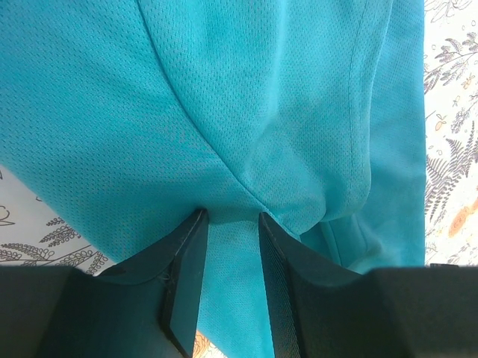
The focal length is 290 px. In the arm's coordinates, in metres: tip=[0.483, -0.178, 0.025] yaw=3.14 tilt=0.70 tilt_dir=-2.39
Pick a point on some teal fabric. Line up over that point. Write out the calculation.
Teal fabric: pixel (150, 111)
Where the gripper would land: (228, 214)
Offset right in the picture ≈ -0.033 m
Offset up in the picture ≈ 0.056 m
Picture right, in the arm's axes = (cos(yaw), sin(yaw)) = (cos(3.14), sin(3.14)) = (-1.000, 0.002)
Picture up, in the arm's axes = (-sin(yaw), cos(yaw)) = (-0.002, -1.000)
Move = offset right × picture right + offset up × picture up = -0.033 × (-1.000, 0.002) + 0.056 × (-0.002, -1.000) = (0.033, -0.056) m
New position = tip + move = (0.483, -0.178) + (0.033, -0.056) = (0.516, -0.234) m
Length of the move = √(0.033² + (-0.056)²) = 0.065 m
Already lined up (within 0.02 m)? 0.065 ≥ 0.02, so no
